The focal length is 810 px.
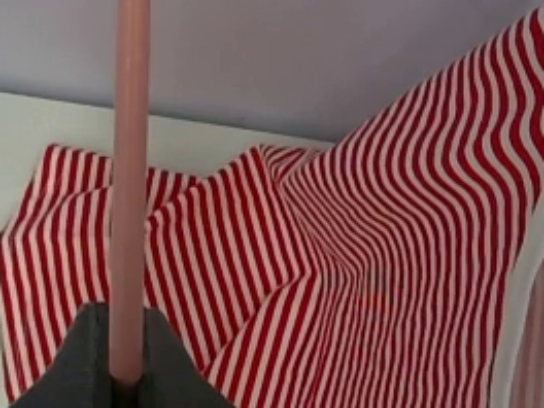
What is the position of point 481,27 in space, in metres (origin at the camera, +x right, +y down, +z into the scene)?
(0.109, -0.094, 0.455)

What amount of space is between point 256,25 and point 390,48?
0.255 ft

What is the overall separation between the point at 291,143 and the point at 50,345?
0.220 meters

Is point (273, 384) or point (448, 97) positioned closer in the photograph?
point (448, 97)

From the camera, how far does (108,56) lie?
50.7 centimetres

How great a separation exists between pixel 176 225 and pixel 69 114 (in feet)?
0.381

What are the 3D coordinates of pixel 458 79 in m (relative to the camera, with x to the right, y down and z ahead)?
(0.080, -0.055, 0.373)

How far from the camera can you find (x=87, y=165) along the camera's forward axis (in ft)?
1.759

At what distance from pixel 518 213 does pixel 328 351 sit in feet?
0.600

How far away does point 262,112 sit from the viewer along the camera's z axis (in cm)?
56.5

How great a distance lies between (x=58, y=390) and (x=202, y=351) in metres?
0.415

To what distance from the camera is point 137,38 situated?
0.382 feet

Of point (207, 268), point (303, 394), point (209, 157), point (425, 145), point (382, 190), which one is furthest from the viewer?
point (209, 157)

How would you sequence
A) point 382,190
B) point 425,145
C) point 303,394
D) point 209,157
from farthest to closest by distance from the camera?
point 209,157
point 303,394
point 382,190
point 425,145

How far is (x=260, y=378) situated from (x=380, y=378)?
11.5cm

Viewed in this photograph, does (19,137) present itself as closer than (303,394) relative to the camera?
No

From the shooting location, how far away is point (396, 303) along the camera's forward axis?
404mm

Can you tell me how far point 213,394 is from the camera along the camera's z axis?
0.324 feet

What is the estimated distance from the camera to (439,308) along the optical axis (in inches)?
14.11

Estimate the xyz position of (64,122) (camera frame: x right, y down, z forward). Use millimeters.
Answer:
(-146, -57, 554)

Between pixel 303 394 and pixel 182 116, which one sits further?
pixel 182 116

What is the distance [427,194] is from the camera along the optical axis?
1.223 feet

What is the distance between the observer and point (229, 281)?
520 mm
